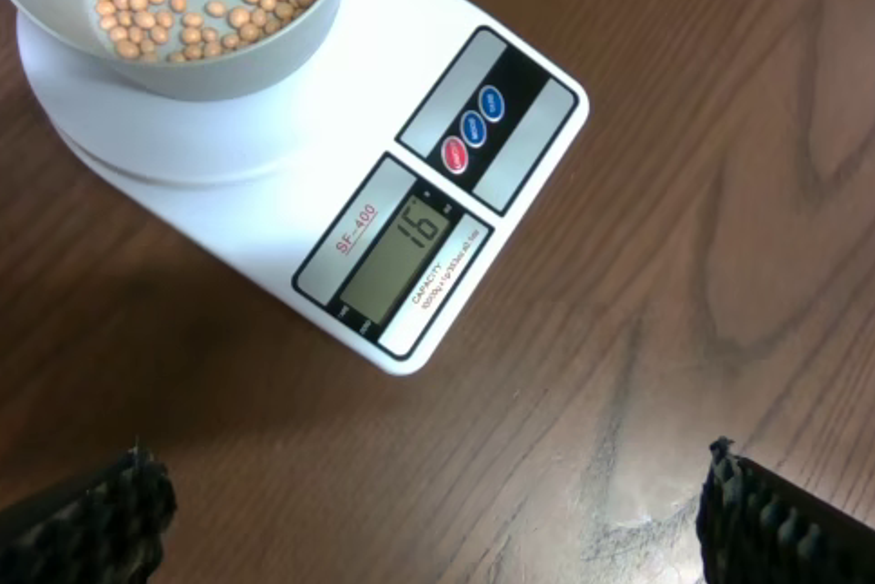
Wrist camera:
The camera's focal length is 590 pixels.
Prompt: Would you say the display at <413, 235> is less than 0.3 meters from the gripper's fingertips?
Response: yes

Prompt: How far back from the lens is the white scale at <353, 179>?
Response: 0.238 meters

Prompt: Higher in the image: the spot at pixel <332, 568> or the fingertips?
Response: the fingertips

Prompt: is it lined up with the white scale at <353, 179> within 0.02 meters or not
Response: no

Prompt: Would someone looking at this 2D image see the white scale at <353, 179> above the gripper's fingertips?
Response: yes

